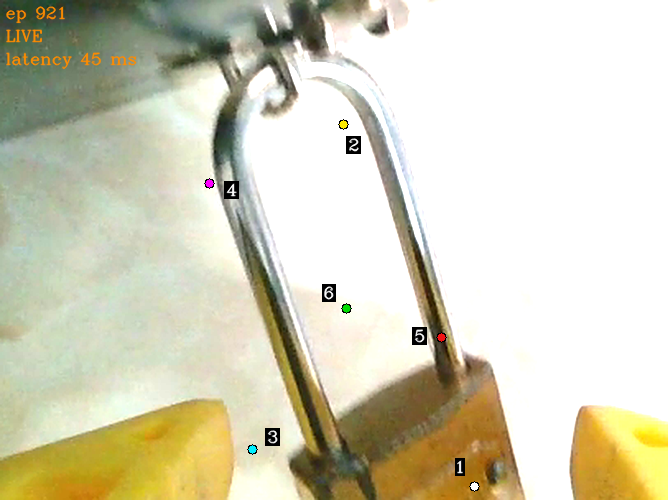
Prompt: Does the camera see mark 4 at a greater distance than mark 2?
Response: no

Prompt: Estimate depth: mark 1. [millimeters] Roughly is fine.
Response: 101 mm

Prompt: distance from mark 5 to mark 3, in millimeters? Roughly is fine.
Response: 57 mm

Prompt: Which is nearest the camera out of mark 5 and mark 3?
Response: mark 5

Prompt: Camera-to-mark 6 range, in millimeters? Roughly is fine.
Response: 165 mm

